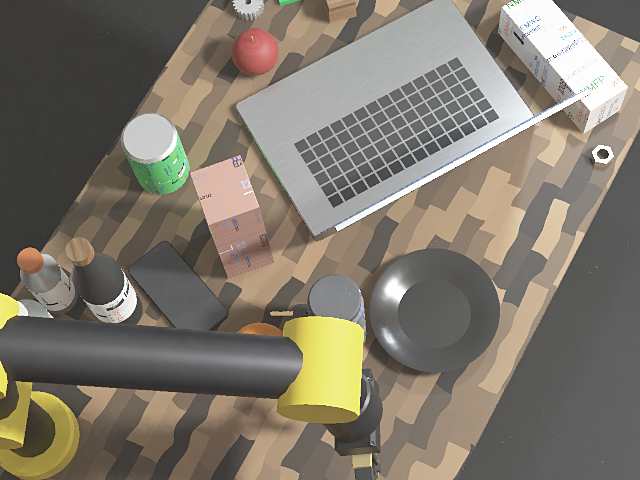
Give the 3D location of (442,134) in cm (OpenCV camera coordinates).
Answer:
(16.8, -14.5, 169.1)

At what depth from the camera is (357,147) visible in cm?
169.0

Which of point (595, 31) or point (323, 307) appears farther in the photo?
point (595, 31)

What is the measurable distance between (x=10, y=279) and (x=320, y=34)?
3.097ft

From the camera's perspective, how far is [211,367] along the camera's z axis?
119.3 cm

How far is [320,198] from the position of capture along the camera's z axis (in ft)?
5.469

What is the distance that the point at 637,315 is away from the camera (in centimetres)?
229.4

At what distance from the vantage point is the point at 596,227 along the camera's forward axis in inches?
92.99

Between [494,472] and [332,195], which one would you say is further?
[494,472]

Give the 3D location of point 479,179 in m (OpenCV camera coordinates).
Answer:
(0.217, -0.082, 1.676)

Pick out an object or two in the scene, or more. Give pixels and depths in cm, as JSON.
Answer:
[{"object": "key", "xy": [294, 313], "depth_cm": 161.9}, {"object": "box", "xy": [233, 216], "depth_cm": 146.9}]

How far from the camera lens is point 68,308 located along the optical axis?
1636 millimetres

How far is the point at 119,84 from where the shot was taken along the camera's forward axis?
253.8 cm

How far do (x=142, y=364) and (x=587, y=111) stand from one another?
29.74 inches

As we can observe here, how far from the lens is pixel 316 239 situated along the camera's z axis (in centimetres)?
163.1

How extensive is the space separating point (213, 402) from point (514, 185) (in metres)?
0.499

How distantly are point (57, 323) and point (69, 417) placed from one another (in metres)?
0.411

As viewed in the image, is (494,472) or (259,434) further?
(494,472)
